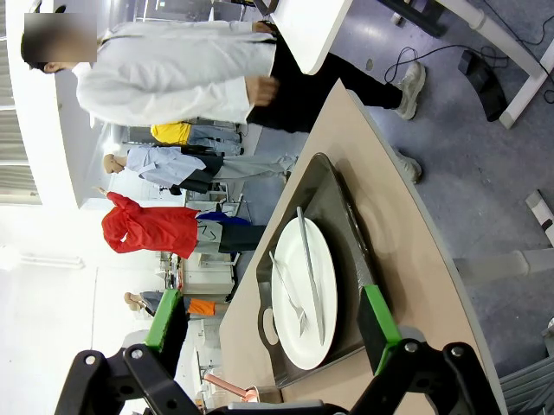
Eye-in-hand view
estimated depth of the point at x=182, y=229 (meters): 2.6
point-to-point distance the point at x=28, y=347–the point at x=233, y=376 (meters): 4.9
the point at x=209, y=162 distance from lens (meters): 2.5
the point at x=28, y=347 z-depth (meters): 3.6
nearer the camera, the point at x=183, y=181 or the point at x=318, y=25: point at x=318, y=25
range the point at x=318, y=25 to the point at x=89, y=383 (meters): 0.7
